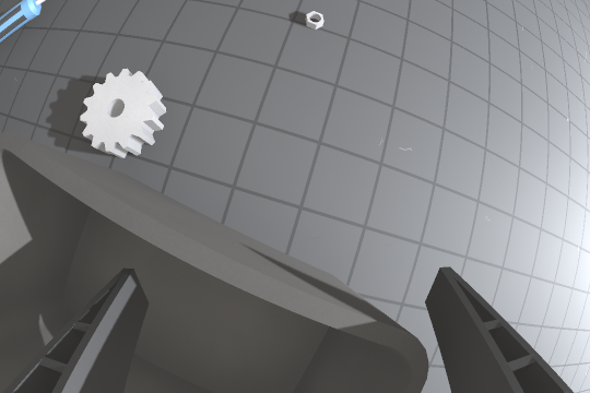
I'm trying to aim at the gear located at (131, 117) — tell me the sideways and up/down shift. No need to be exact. 7 centimeters to the left / 3 centimeters up.
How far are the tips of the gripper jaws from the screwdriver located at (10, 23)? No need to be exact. Around 26 centimeters.
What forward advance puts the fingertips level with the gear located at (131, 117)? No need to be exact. Around 7 centimeters.
